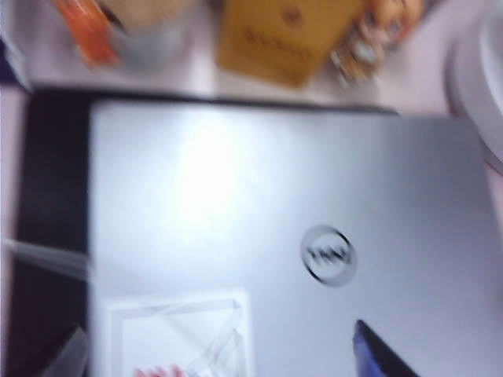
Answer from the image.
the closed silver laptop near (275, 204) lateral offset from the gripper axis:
right: 2.0 cm
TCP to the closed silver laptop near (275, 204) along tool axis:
15.7 cm
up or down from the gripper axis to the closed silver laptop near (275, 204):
down
